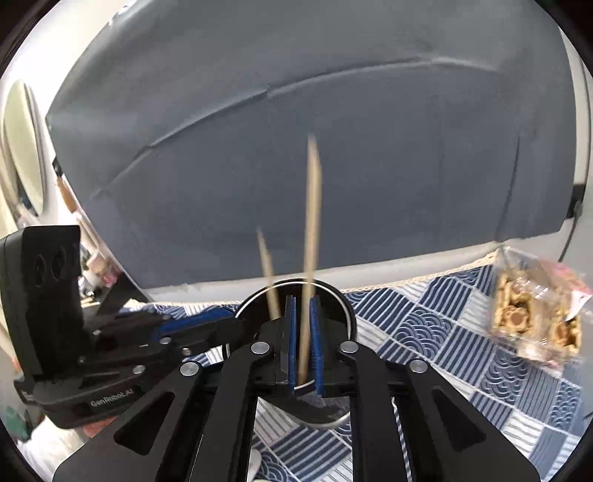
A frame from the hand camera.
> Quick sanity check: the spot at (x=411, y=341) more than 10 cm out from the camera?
Yes.
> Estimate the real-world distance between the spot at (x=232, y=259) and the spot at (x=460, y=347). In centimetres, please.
Approximately 41.5 cm.
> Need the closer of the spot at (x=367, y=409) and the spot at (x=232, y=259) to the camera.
The spot at (x=367, y=409).
